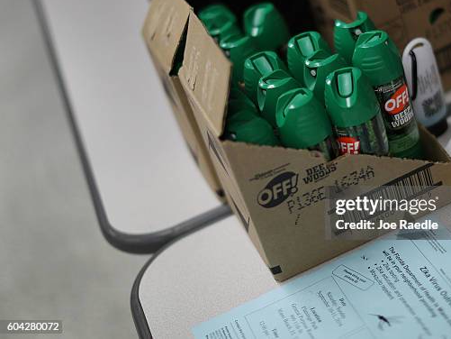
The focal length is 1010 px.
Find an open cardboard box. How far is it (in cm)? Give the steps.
Position in the image: (280, 170)
Edge pixels: (153, 3), (374, 235)
Apparent size = √((374 − 153)² + (235 − 3)²) = 320 px
Physical size ≈ 34.7 cm
Distance from the camera = focal length × physical size / apparent size = 1010 × 34.7 / 320 = 109.5 cm
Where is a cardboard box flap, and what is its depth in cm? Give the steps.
Position in the image: (206, 74)
Edge pixels: (192, 12), (219, 135)
Apparent size = √((219 − 192)² + (135 − 12)²) = 126 px
Physical size ≈ 13.5 cm
Distance from the camera = focal length × physical size / apparent size = 1010 × 13.5 / 126 = 108.2 cm
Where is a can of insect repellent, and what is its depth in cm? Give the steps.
Position in the image: (389, 92)
Edge pixels: (368, 32), (412, 158)
Apparent size = √((412 − 368)² + (158 − 32)²) = 133 px
Physical size ≈ 14.9 cm
Distance from the camera = focal length × physical size / apparent size = 1010 × 14.9 / 133 = 113.2 cm
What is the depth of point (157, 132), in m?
1.472
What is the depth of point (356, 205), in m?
1.114
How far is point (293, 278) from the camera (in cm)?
113.6
